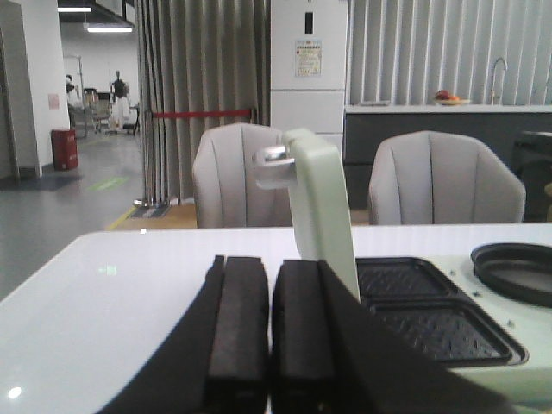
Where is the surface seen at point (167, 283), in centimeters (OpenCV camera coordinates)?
(-17.0, 14.9, 66.3)

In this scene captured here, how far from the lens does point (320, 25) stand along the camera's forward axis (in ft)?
10.388

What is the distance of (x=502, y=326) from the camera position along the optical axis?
0.425 meters

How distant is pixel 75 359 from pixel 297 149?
34.6cm

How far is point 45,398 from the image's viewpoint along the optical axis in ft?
1.358

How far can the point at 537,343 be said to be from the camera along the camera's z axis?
396mm

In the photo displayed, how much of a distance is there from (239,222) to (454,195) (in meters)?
0.847

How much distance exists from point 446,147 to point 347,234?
1.233 metres

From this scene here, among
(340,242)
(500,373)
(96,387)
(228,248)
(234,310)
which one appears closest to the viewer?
(234,310)

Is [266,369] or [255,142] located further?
[255,142]

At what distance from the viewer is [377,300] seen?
48.2cm

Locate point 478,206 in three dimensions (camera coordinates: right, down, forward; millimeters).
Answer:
(647, 60, 1369)

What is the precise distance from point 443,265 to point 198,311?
55.2 centimetres

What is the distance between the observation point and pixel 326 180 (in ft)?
1.049

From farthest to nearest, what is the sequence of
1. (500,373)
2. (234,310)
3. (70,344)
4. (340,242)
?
1. (70,344)
2. (500,373)
3. (340,242)
4. (234,310)

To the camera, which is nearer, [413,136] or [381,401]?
[381,401]

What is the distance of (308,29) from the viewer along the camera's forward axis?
10.428ft

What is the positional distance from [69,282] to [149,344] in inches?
9.82

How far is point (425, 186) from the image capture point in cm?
142.4

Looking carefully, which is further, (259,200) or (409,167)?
(259,200)

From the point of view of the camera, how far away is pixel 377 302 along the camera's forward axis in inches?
18.84

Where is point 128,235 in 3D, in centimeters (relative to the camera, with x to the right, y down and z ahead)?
(-30.9, 9.9, 88.9)
